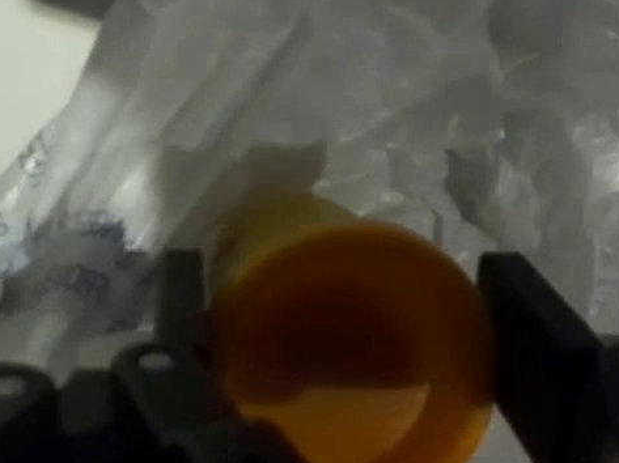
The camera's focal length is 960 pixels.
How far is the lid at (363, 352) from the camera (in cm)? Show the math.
Real size ≈ 5.9 cm
Edges: (225, 224), (473, 454)
Apparent size = √((473 - 225)² + (454 - 224)²) = 338 px
Depth = focal length · real size / apparent size = 960 · 5.9 / 338 = 16.8 cm
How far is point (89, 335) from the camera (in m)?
0.18
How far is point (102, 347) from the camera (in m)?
0.18
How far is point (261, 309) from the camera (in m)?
0.16
